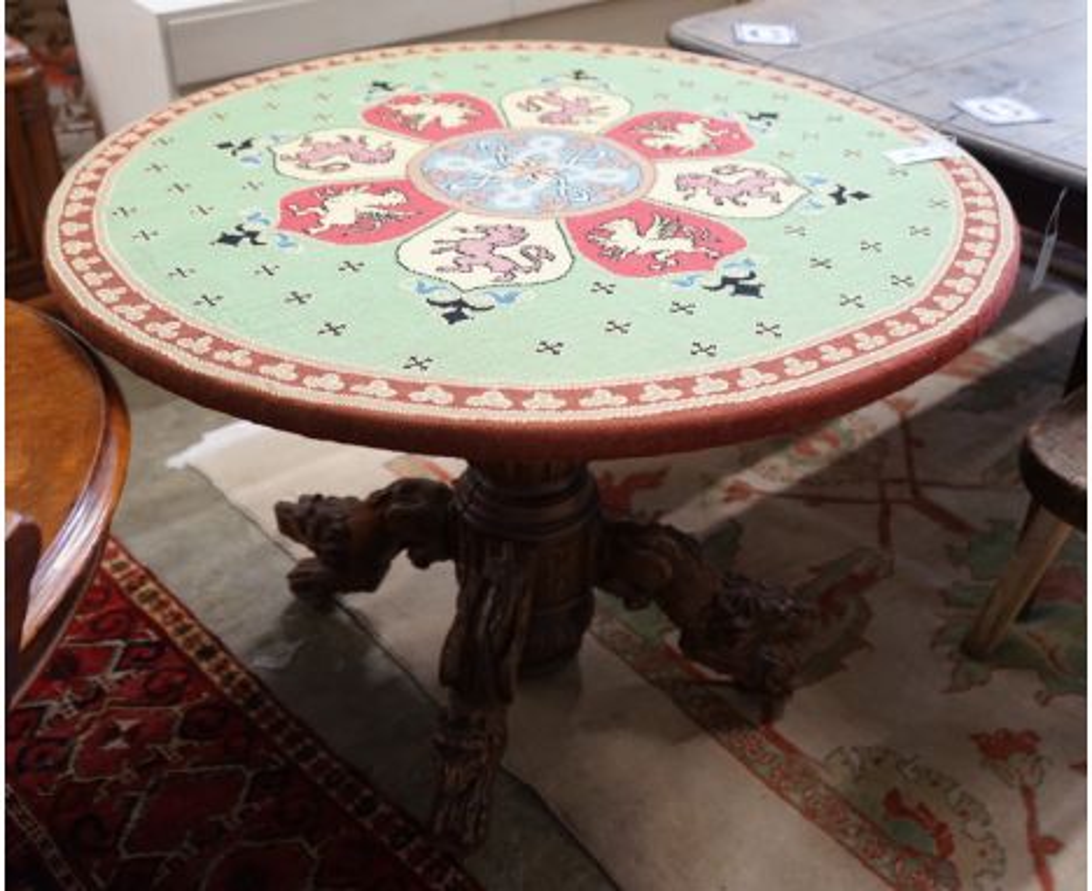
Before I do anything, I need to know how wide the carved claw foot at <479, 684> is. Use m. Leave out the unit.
0.09
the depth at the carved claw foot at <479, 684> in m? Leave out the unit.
2.08
